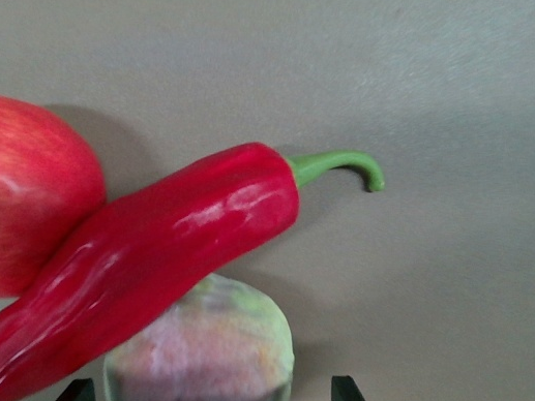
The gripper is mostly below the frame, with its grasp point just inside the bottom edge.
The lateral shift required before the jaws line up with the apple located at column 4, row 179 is 2.4 in left.
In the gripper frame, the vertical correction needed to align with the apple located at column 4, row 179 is 3.3 in up.
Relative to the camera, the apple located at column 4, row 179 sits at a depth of 4.7 in.
